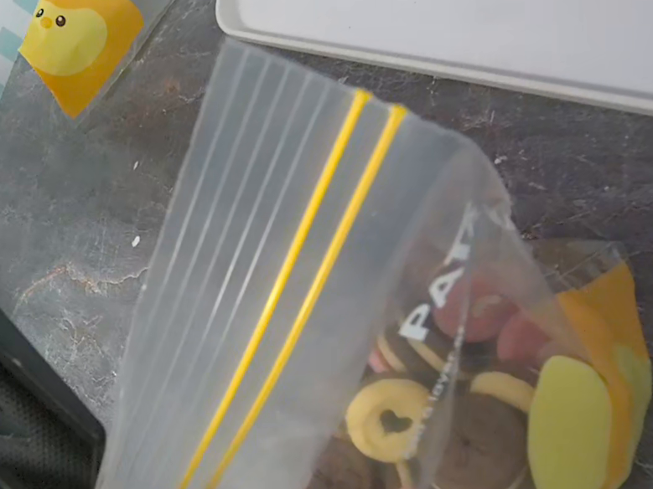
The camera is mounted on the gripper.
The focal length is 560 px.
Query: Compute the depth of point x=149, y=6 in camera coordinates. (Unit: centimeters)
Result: About 43.1 centimeters
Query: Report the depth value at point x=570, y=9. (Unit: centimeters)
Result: About 27.6 centimeters
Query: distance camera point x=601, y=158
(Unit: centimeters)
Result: About 25.3 centimeters
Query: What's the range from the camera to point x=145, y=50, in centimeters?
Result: About 44.4 centimeters
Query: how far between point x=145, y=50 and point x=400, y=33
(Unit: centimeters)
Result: About 22.3 centimeters
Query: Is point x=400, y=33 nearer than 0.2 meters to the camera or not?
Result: Nope
